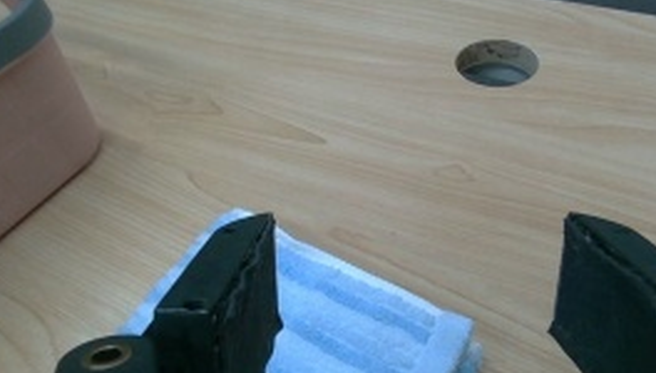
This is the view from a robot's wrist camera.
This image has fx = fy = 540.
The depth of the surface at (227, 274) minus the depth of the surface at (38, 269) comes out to -7 in.
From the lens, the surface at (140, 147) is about 13 in away.
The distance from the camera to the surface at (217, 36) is 15 in.
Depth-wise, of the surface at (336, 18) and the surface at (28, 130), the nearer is the surface at (28, 130).
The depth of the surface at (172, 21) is 16 in.
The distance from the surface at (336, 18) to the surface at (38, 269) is 10 in.
